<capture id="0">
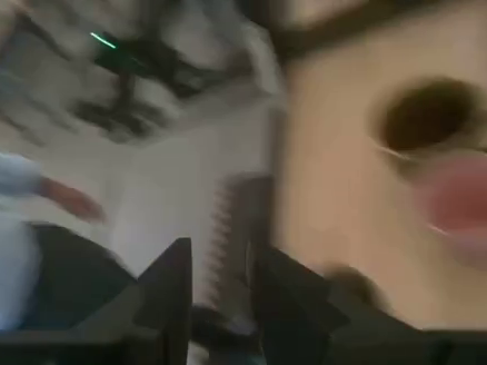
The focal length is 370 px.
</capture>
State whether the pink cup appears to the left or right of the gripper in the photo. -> Right.
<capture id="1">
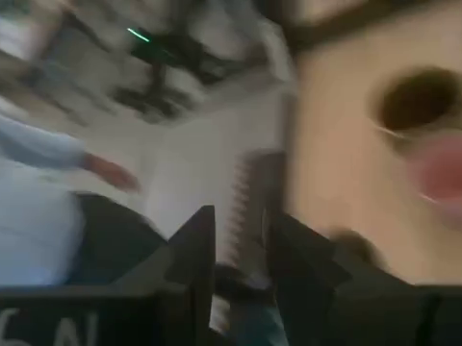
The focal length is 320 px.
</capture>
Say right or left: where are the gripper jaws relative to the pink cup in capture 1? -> Left.
